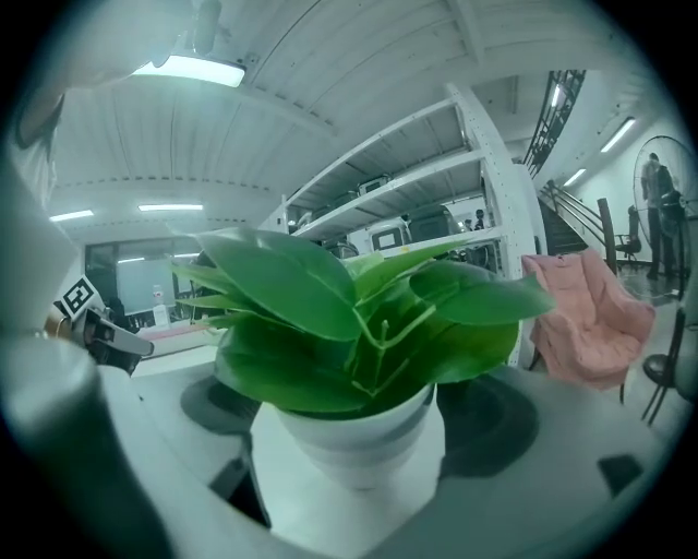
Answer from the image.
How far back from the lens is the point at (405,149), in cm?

About 117.3 cm

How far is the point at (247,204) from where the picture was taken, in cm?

About 379.7 cm

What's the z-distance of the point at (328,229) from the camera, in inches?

About 72.6 in

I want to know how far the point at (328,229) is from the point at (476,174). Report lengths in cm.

About 147.4 cm

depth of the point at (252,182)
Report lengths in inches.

About 117.6 in

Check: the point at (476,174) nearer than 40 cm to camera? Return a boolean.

False

